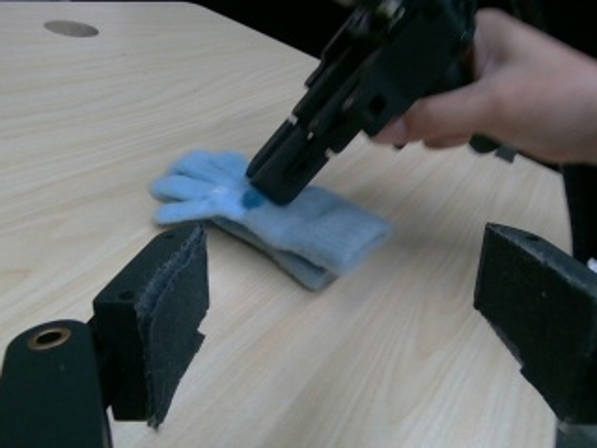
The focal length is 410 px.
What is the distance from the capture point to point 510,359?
21.8cm

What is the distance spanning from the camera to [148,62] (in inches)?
15.87

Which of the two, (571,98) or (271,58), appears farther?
(271,58)

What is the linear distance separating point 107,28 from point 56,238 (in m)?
0.336

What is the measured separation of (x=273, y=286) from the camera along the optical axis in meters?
0.217

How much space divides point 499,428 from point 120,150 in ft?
0.903

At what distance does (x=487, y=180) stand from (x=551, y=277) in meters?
0.347

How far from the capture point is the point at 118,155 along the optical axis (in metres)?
0.272

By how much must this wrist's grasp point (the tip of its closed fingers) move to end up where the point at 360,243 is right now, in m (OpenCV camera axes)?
(0.021, 0.003, 0.101)

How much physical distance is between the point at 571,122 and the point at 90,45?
414mm

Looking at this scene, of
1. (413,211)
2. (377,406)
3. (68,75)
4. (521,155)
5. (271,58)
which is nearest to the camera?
(377,406)

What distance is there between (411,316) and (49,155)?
24.0 centimetres

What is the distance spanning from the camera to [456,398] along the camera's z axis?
0.190m

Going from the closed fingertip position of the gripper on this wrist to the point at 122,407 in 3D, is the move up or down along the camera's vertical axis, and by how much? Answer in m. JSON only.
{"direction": "down", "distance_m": 0.025}

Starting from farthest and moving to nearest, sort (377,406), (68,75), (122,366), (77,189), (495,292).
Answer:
(68,75) > (77,189) > (377,406) > (495,292) > (122,366)

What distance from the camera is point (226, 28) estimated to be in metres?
0.558

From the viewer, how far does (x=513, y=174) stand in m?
0.417

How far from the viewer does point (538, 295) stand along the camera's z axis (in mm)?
78

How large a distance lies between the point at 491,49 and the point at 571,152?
0.217ft

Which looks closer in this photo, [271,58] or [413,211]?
[413,211]

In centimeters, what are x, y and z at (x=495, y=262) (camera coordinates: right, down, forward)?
(4.5, 0.9, 9.2)

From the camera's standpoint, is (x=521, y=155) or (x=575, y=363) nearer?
(x=575, y=363)

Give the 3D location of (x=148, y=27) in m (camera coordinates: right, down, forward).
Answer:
(-0.177, -0.233, 0.481)

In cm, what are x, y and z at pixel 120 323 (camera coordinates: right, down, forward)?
(-2.9, 1.6, 6.7)

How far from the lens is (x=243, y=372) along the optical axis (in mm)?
175

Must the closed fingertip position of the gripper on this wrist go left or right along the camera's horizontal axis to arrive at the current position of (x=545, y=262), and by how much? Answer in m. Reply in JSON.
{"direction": "right", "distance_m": 0.036}

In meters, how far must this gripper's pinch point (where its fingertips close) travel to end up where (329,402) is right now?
0.092
